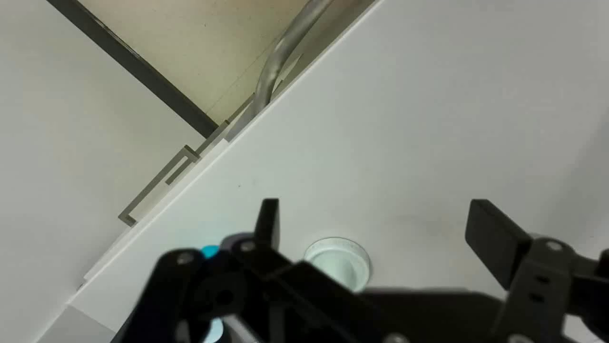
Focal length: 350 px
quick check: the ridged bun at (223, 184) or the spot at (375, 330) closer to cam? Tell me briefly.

I don't see any ridged bun in this image.

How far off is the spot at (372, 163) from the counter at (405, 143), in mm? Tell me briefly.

The straight-line distance between the counter at (405, 143) and the spot at (372, 163) is 47 mm.

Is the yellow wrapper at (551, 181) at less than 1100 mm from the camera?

I can't answer that: there isn't a yellow wrapper in the photo.

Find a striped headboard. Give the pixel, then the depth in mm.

The camera can't see the striped headboard from here.

